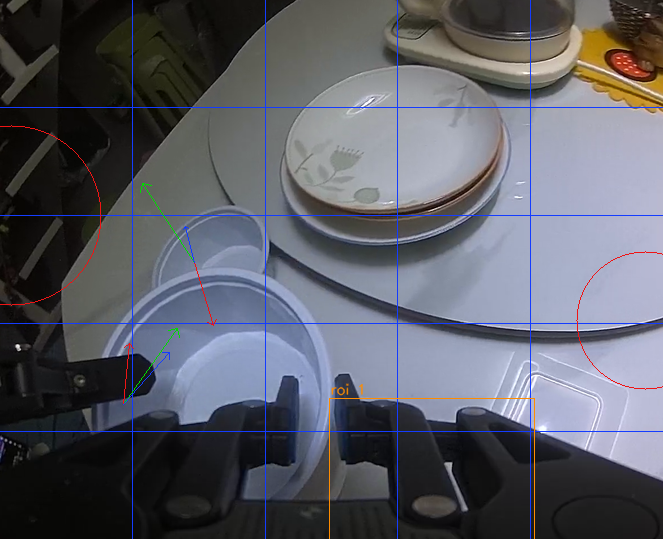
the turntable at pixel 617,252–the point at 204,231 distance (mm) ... 377
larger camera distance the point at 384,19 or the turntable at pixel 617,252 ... point at 384,19
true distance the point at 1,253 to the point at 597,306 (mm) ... 1539
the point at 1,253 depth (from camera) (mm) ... 1090
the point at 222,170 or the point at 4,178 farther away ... point at 4,178
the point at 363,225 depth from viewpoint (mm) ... 315
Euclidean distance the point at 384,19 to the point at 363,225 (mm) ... 420
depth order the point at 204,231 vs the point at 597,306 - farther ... point at 204,231
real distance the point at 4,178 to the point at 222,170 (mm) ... 1164
